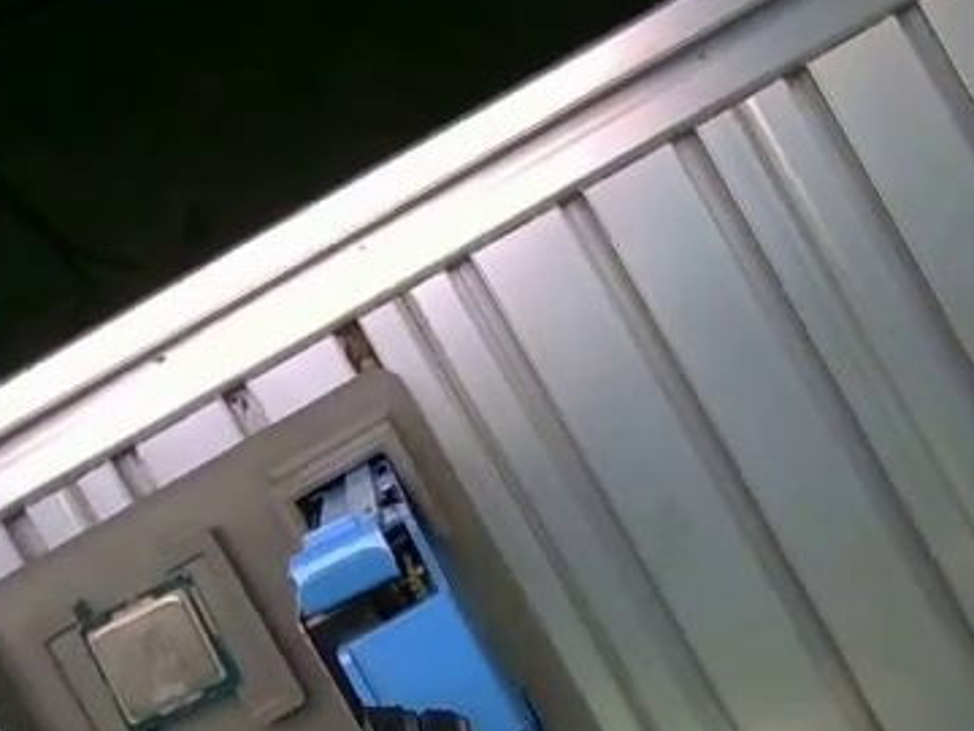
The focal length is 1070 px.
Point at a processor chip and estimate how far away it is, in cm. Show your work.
Location: (155, 653)
Opposite edges: (132, 605), (183, 707)
Span in pixels = √((183 − 132)² + (707 − 605)²) = 114 px
Physical span ≈ 3.4 cm
Distance = focal length × physical span / span in pixels = 1070 × 3.4 / 114 = 31.9 cm
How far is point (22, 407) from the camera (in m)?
0.331
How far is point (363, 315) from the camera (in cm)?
33.2
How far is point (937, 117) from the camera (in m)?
0.328
